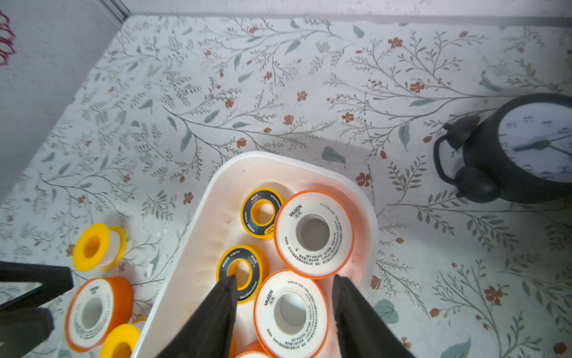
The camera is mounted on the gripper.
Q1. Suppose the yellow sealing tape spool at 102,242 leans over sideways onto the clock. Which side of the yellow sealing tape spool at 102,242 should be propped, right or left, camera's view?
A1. right

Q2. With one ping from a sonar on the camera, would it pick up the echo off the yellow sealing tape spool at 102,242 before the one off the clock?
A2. no

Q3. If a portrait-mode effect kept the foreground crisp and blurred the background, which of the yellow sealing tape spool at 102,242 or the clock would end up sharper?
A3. the clock

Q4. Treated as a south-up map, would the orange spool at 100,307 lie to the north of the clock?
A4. yes

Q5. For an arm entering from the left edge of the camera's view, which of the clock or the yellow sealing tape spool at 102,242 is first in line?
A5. the yellow sealing tape spool

